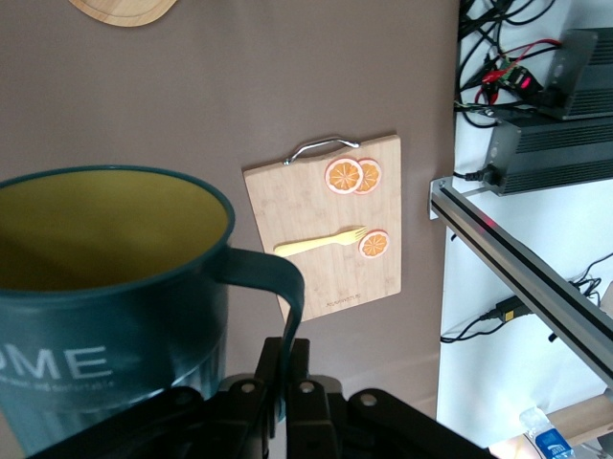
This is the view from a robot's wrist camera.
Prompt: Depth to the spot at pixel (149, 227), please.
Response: The depth is 15.2 cm.

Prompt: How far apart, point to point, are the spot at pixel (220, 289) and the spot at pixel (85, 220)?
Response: Roughly 6.8 cm in a straight line.

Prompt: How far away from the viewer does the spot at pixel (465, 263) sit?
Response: Maybe 77.4 cm.

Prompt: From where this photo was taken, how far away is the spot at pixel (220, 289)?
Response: The camera is 12.0 cm from the spot at pixel (220, 289).

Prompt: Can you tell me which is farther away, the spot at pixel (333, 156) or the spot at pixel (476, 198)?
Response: The spot at pixel (476, 198) is the farther one.

